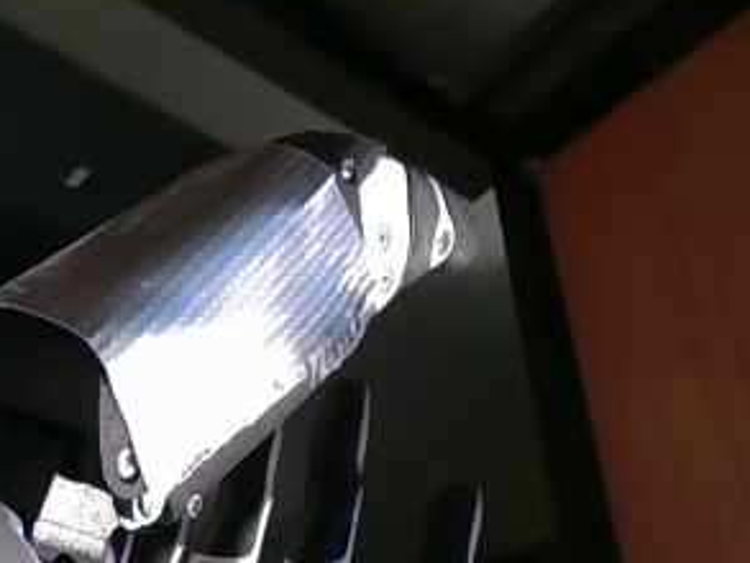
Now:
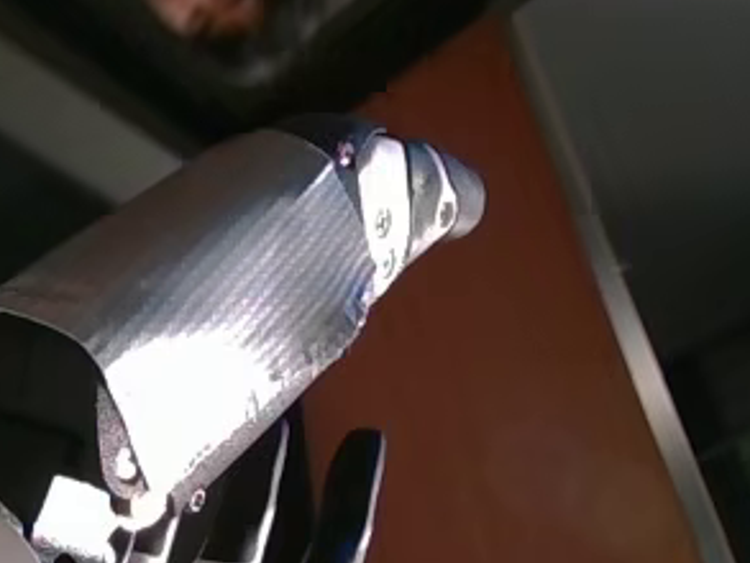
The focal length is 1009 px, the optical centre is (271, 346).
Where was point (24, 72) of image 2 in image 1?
[241, 86]
